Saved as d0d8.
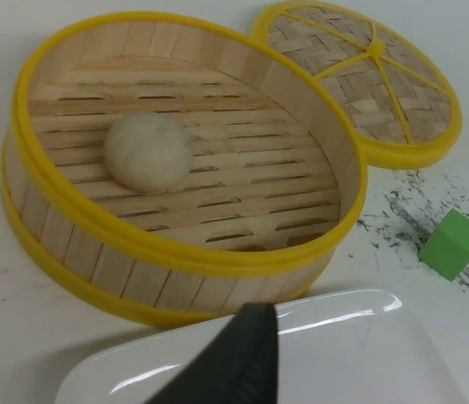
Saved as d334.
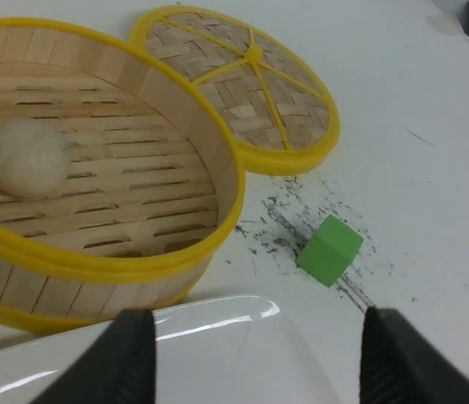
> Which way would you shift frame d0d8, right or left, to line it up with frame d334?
Left.
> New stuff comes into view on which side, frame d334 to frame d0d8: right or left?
Left.
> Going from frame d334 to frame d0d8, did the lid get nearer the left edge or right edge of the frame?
Right edge.
